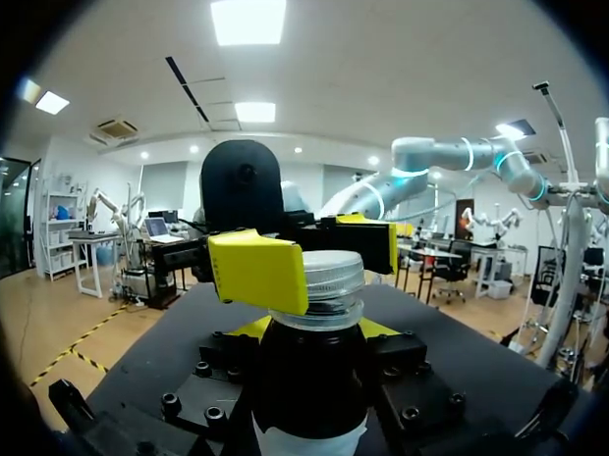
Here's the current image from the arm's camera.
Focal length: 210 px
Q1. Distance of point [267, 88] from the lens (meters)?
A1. About 1.797 m

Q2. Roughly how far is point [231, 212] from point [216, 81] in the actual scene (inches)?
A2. About 85.5 in

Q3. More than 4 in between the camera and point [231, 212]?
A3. Yes

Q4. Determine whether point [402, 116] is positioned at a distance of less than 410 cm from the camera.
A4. Yes

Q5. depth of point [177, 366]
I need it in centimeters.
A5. About 20.9 cm

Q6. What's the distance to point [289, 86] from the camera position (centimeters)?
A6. About 178.0 cm

